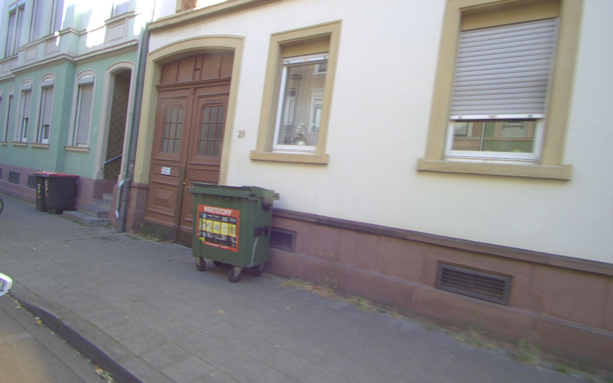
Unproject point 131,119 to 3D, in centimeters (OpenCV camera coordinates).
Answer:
(-422, -186, 754)

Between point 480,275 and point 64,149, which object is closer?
point 480,275

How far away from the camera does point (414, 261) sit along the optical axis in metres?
3.96

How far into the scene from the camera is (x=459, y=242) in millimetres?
3704

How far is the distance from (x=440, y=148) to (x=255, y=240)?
2.73 m

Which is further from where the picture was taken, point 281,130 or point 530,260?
point 281,130

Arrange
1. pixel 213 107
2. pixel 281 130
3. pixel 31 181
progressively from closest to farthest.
pixel 281 130 → pixel 213 107 → pixel 31 181

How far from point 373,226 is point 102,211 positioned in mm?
6885

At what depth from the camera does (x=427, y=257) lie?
3.90m

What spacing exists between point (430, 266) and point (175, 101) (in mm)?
6264

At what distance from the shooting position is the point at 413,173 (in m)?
4.13

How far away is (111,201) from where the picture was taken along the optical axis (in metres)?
8.37

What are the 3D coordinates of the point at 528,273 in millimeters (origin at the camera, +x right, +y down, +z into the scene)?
(2339, 751, 3344)

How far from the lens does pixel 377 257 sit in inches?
165

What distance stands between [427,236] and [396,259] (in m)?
0.49

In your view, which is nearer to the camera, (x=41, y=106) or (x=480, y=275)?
(x=480, y=275)

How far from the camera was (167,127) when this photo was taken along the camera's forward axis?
305 inches

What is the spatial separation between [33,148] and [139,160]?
6189 millimetres

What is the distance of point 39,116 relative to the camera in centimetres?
1040

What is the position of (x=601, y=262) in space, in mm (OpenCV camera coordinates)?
(2884, 591, 3094)

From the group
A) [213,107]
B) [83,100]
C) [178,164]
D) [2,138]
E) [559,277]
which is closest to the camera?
[559,277]

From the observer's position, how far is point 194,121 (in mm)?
6674

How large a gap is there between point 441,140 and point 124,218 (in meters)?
6.90
